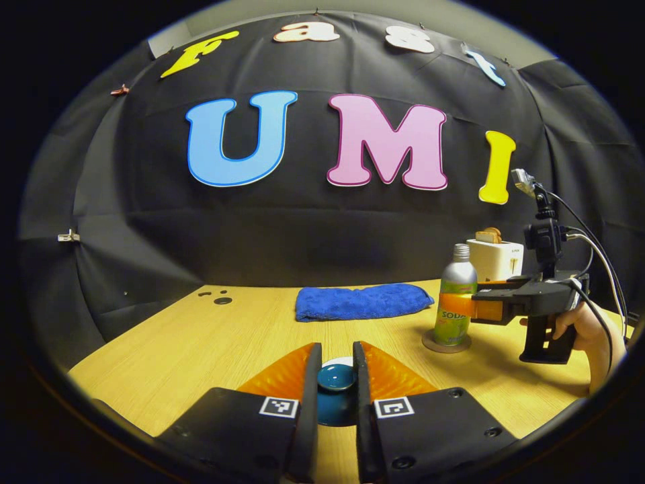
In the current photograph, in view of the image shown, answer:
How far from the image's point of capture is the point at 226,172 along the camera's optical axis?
50.2cm

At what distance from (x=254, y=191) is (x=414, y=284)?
58.5cm

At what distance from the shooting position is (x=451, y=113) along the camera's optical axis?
0.487 metres

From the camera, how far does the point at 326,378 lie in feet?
0.320

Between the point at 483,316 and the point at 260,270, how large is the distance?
0.574m

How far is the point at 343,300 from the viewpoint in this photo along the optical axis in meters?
0.497

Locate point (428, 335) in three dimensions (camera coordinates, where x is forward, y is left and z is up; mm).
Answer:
(325, -196, -200)

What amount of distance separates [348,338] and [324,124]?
0.586 metres

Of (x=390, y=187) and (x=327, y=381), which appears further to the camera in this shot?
(x=390, y=187)

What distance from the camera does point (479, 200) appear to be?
1.875 feet

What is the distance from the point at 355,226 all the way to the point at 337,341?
1.168 feet

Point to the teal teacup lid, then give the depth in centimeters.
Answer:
(336,378), 9.8 centimeters

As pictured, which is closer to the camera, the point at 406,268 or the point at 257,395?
the point at 257,395

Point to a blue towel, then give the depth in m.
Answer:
(362, 301), 0.481 m

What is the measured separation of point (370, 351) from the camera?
0.389 ft

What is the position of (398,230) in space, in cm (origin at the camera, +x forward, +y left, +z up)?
(59.7, -22.2, 3.8)

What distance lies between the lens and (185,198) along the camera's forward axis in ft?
1.693

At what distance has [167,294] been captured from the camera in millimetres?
580

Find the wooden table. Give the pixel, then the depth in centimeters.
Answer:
(191, 349), 27.6 centimeters

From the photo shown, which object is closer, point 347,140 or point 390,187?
point 347,140
